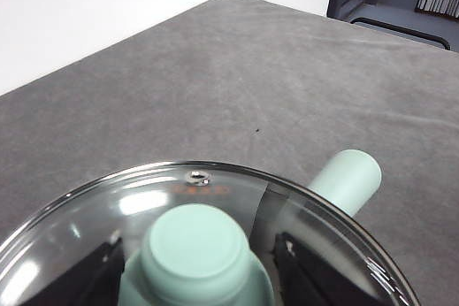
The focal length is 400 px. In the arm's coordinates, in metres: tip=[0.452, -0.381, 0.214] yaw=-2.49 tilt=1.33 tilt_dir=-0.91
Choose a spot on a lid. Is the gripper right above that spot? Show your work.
Lid: pixel (121, 203)
Spot straight below the gripper: (203, 247)
Error right in the image ≈ -0.039 m
Error up in the image ≈ 0.055 m
Image right, in the arm's axes = (cos(yaw), sin(yaw)) = (cos(-2.49), sin(-2.49)) = (-0.795, -0.606)
Image up, in the arm's axes = (-sin(yaw), cos(yaw)) = (0.606, -0.795)
Move = error right * image right + error up * image up = -0.039 * (-0.795, -0.606) + 0.055 * (0.606, -0.795) = (0.064, -0.020) m
Target = tip + move = (0.452, -0.381) + (0.064, -0.020) = (0.516, -0.401) m
Length of the move = sqrt(0.064^2 + (-0.020)^2) = 0.067 m
Lined up (within 0.02 m)? 0.067 >= 0.02, so no
